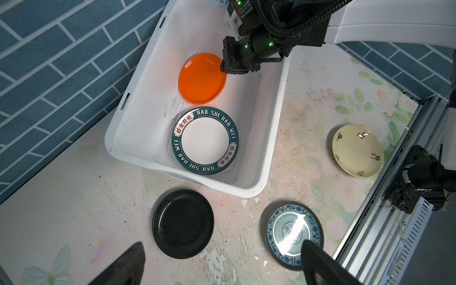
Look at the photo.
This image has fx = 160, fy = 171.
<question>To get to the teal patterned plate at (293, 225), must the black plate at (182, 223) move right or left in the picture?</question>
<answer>right</answer>
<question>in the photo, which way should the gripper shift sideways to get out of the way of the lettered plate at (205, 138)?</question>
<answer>right</answer>
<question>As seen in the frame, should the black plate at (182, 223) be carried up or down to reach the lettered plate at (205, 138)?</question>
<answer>up</answer>
